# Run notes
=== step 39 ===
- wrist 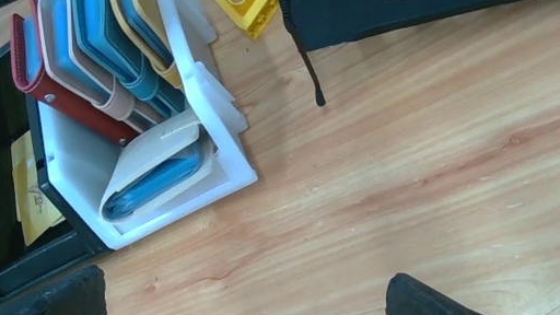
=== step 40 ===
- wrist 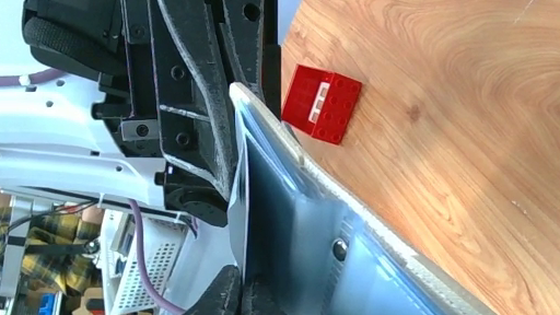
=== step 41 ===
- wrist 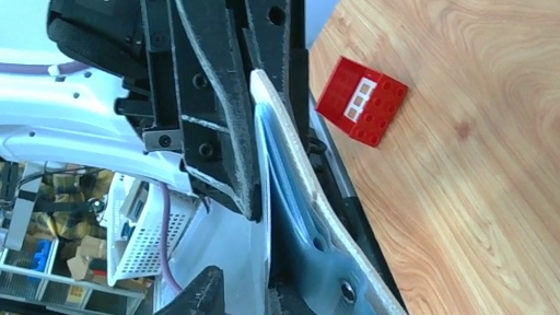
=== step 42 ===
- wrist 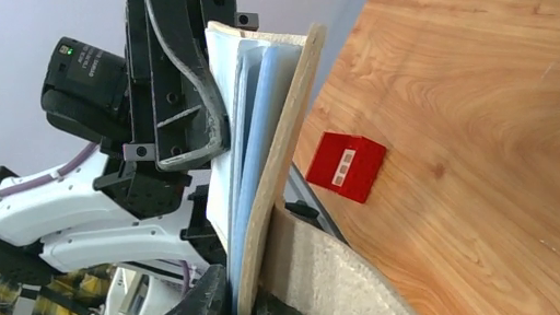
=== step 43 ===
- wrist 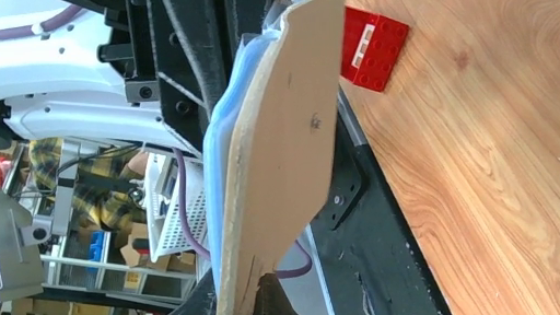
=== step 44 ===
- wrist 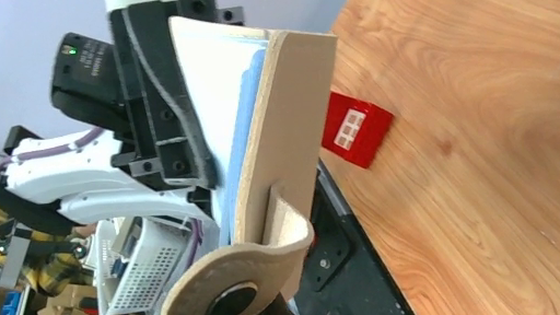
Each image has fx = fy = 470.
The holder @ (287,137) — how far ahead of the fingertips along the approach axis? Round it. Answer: Roughly 1 centimeter ahead of the tips.
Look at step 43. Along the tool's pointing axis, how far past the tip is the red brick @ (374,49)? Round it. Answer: I'd say 31 centimeters.
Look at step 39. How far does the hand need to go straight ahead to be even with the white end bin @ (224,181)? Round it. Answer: 13 centimeters more.
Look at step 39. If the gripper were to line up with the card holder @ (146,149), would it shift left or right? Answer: Left, I think.
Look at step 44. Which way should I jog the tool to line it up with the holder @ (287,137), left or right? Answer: The answer is right.
